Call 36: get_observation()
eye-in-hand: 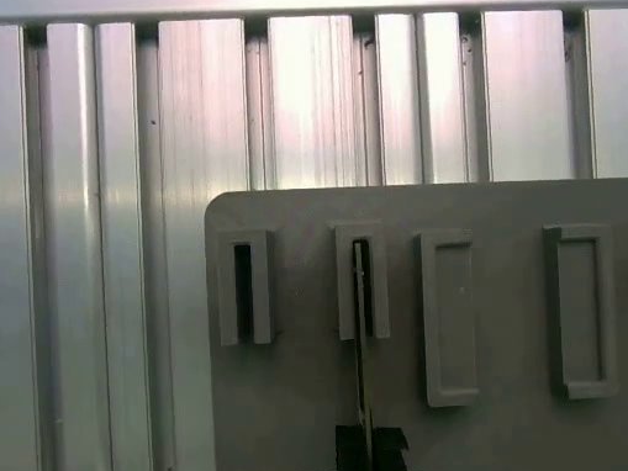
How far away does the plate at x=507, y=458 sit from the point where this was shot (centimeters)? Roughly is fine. About 17 cm
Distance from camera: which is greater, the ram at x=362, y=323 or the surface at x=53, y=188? The surface at x=53, y=188
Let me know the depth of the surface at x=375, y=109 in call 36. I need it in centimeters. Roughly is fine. About 18 cm
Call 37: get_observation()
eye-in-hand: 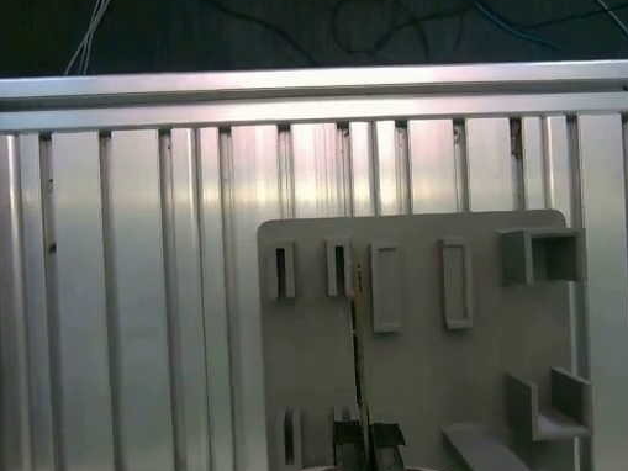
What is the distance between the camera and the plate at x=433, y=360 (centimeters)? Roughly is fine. About 32 cm
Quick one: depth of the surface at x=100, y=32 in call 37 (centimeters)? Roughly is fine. About 116 cm
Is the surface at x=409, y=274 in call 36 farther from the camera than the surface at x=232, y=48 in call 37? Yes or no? No
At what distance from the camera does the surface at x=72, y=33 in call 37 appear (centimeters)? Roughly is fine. About 116 cm
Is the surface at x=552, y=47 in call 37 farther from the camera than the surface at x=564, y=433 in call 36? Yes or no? Yes
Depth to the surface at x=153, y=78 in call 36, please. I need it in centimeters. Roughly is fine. About 18 cm
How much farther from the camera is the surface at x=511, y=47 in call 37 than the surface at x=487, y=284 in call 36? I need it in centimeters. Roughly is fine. 100 cm
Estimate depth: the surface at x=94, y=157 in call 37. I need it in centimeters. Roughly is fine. About 33 cm
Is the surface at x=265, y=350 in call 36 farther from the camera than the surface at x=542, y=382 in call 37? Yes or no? No
